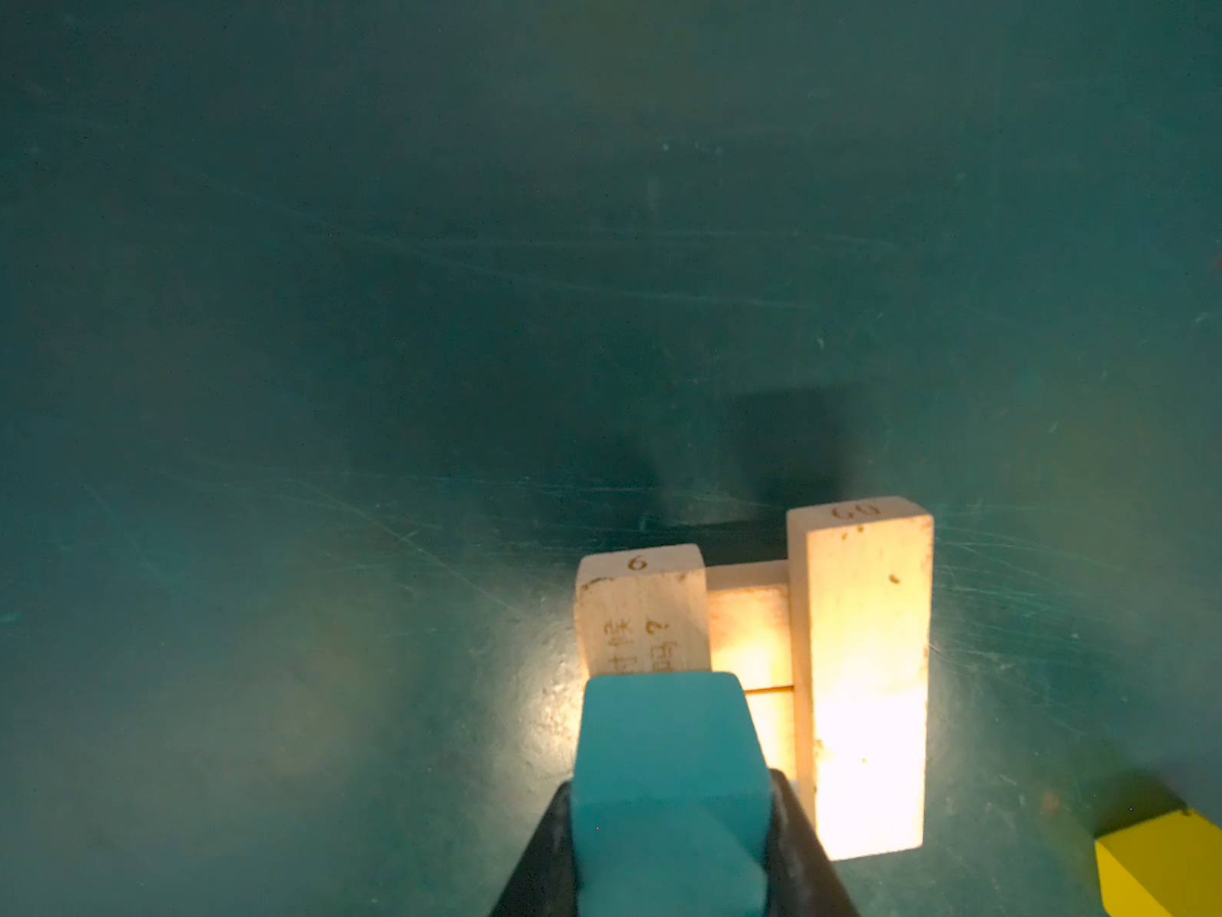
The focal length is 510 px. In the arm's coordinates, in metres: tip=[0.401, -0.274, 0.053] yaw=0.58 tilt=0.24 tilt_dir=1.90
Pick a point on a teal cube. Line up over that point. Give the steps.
Teal cube: at (667, 763)
Going straight down, the gripper lands at: (658, 803)
Error right in the image ≈ 0.001 m
Error up in the image ≈ 0.017 m
Image right, in the arm's axes = (cos(yaw), sin(yaw)) = (cos(0.58), sin(0.58)) = (0.836, 0.548)
Image up, in the arm's axes = (-sin(yaw), cos(yaw)) = (-0.548, 0.836)
Move = error right × image right + error up × image up = 0.001 × (0.836, 0.548) + 0.017 × (-0.548, 0.836) = (-0.008, 0.015) m
New position = tip + move = (0.401, -0.274) + (-0.008, 0.015) = (0.393, -0.259) m
Length of the move = √((-0.008)² + 0.015²) = 0.017 m
Already lined up (within 0.02 m)? 0.017 < 0.02, so yes
